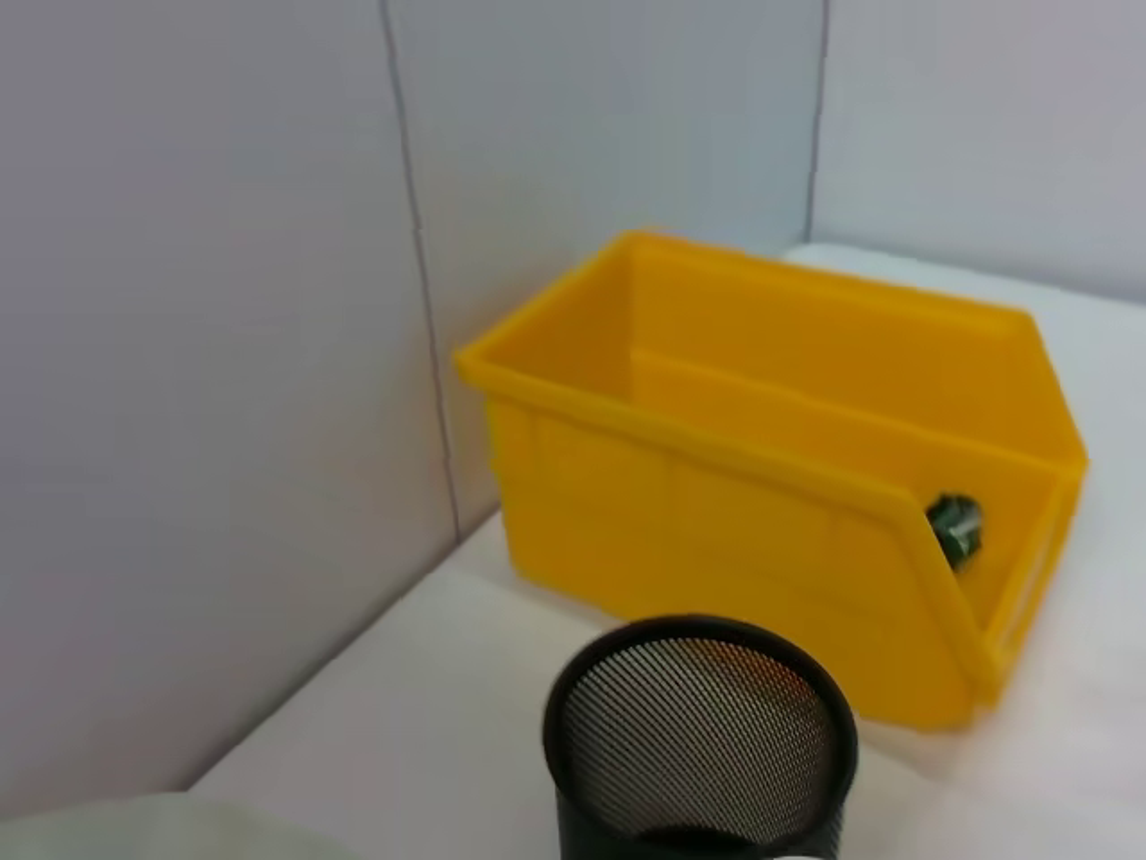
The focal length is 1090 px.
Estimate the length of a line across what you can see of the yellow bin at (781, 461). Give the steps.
True span ≈ 24.4 cm
Opposite edges: (489, 420), (1064, 539)
Span in pixels = √((1064 - 489)² + (539 - 420)²) = 587 px
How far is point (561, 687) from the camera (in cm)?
30.8
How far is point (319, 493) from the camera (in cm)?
43.4
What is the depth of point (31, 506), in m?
0.33
